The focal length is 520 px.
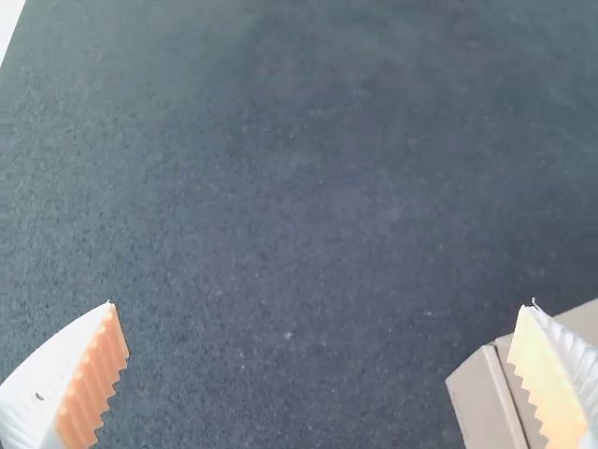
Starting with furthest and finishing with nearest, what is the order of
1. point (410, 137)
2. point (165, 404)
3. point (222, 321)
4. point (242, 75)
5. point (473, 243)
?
1. point (242, 75)
2. point (410, 137)
3. point (473, 243)
4. point (222, 321)
5. point (165, 404)

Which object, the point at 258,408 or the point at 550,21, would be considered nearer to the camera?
the point at 258,408

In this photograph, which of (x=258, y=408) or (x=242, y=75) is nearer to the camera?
(x=258, y=408)

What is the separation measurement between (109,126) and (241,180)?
13.9cm

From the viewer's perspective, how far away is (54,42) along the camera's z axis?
1.555 feet

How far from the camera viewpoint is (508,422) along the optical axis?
0.215 m

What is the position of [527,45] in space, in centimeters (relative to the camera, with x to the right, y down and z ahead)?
(21.4, -19.7, 46.5)

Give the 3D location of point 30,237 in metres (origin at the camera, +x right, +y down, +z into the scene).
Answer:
(-0.239, 0.003, 0.358)

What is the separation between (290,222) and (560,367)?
281 millimetres

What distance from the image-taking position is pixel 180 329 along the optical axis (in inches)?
12.92

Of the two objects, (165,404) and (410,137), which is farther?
(410,137)

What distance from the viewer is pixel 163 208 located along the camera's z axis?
0.371 m

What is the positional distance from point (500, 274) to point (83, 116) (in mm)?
378

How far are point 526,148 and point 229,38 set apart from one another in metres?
0.293

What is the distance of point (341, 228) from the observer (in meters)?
0.364

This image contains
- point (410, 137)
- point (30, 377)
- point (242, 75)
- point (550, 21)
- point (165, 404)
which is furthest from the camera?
point (550, 21)

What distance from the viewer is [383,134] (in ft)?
1.324

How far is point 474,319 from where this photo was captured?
0.332 m

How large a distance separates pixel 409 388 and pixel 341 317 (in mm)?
65

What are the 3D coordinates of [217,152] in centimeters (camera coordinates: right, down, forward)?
(-8.3, -6.4, 39.5)

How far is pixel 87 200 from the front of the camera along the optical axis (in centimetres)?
37.4

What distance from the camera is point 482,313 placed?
334 millimetres

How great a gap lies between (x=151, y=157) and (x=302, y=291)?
16.7 centimetres
